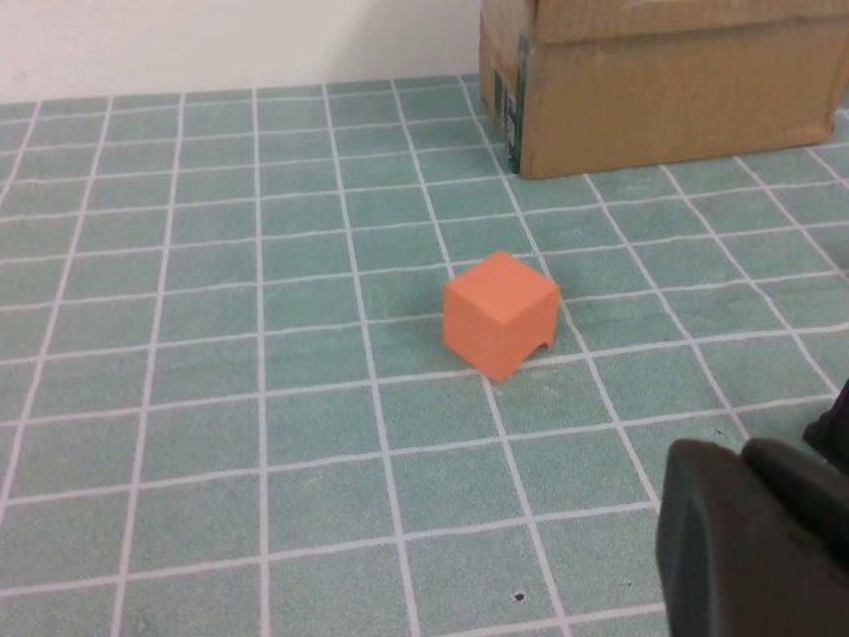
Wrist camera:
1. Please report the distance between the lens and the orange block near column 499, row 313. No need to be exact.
33 cm
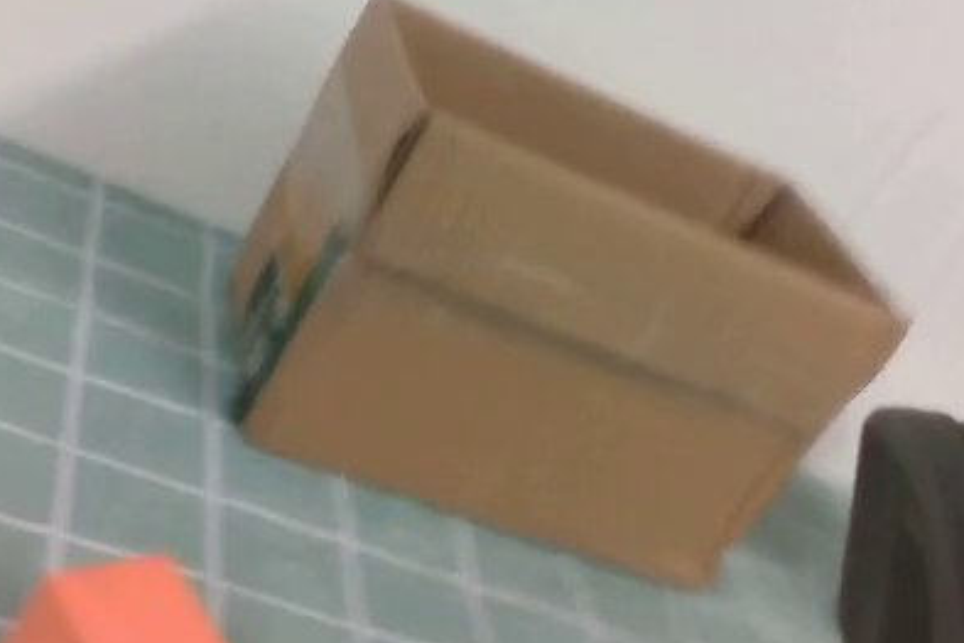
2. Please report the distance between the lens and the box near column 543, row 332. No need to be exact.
49 cm
